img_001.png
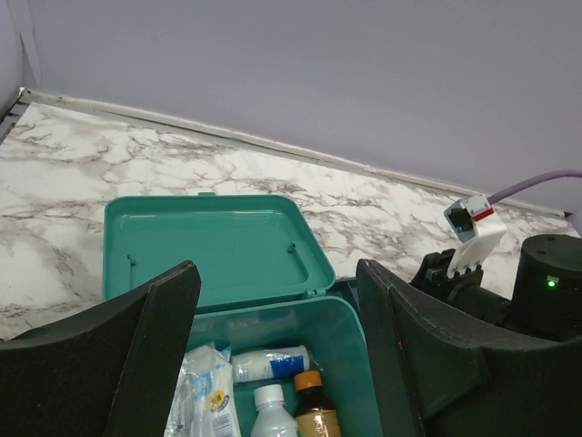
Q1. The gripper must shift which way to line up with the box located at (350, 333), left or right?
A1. Hmm, right.

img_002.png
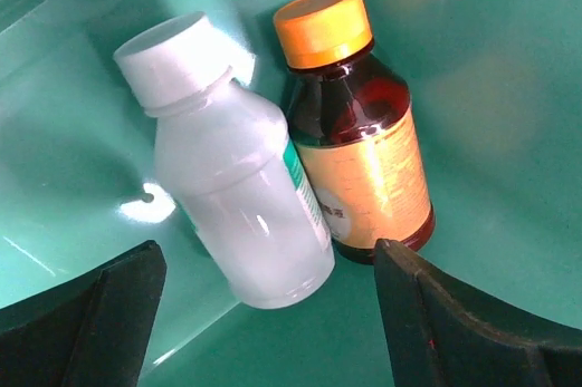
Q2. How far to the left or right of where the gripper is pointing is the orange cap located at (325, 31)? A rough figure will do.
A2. 18 mm right, roughly.

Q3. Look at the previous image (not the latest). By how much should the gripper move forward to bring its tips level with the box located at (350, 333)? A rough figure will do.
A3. 56 mm in the pointing direction.

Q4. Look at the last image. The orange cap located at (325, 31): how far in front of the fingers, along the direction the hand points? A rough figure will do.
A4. Looks like 36 mm.

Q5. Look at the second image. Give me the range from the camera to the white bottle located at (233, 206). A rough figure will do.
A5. About 135 mm from the camera.

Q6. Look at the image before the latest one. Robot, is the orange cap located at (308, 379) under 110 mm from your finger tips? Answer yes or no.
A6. No

